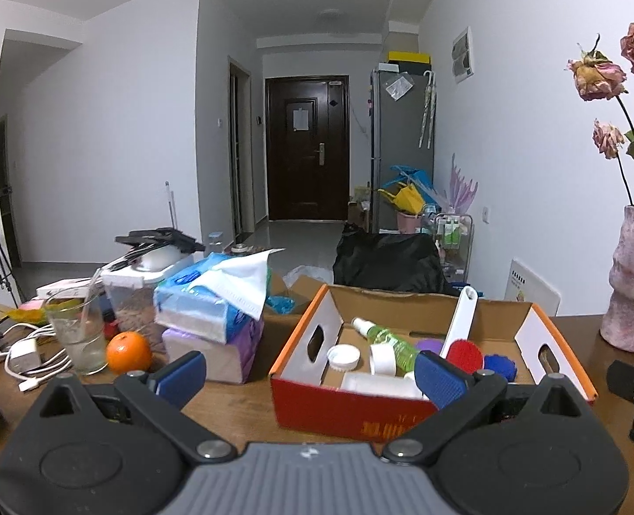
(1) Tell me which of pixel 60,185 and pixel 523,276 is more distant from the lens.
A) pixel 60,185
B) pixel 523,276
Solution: A)
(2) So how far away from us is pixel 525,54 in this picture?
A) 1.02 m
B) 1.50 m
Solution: A)
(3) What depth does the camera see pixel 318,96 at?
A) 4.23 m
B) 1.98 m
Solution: A)
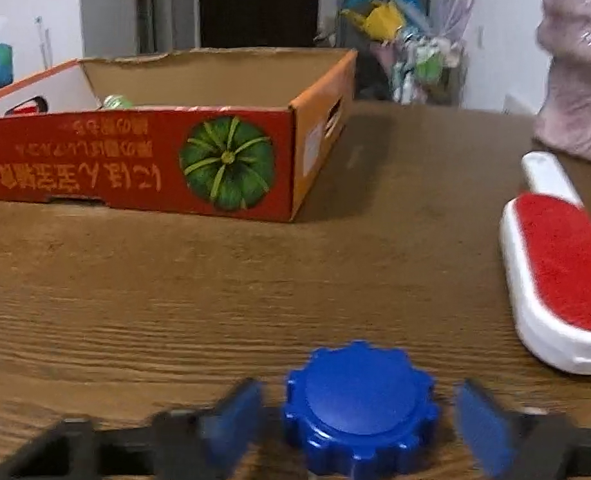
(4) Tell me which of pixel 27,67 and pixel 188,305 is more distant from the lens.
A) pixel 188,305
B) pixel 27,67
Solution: B)
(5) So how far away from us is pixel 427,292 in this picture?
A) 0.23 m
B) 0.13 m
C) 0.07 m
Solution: A)
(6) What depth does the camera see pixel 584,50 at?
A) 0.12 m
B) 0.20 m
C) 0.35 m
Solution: C)
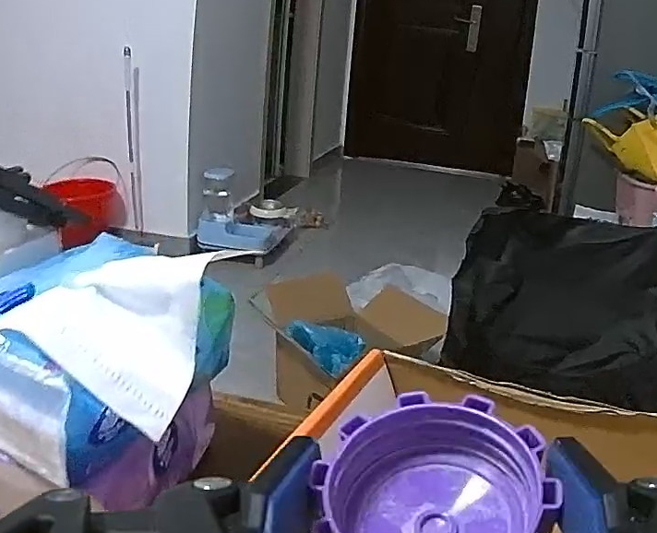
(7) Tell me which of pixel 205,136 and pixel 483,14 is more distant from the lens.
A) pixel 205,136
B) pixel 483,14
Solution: B)
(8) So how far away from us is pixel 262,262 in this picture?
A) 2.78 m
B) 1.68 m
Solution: A)
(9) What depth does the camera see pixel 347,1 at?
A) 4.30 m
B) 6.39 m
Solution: A)
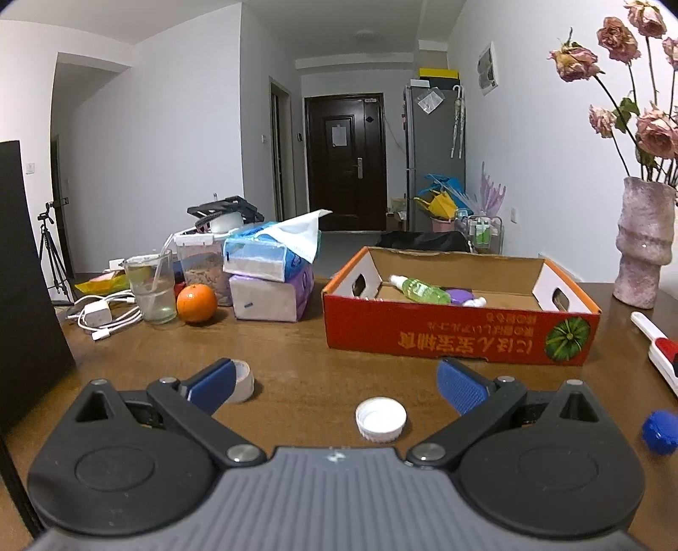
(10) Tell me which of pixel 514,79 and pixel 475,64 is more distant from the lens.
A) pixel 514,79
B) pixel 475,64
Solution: B)
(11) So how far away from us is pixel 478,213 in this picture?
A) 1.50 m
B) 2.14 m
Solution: B)
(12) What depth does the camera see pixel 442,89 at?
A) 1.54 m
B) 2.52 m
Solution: B)
